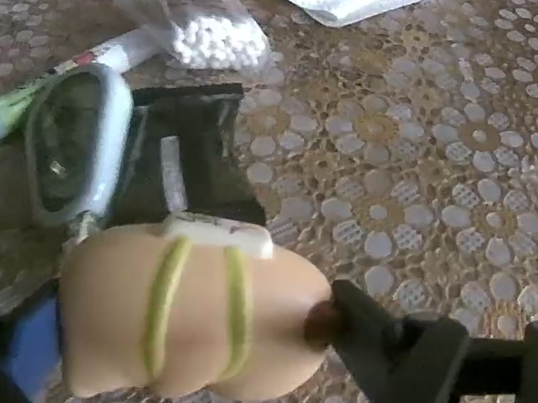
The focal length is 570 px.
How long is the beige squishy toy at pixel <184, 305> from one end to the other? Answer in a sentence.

End to end, the beige squishy toy at pixel <184, 305> spans about 5.9 cm.

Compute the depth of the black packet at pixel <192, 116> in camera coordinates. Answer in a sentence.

From the viewpoint of this photo, the black packet at pixel <192, 116> is 22.5 cm away.

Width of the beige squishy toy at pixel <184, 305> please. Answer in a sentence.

The width of the beige squishy toy at pixel <184, 305> is 4.1 cm.

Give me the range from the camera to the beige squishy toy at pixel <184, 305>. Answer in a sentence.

The beige squishy toy at pixel <184, 305> lies at roughly 12.0 cm from the camera.

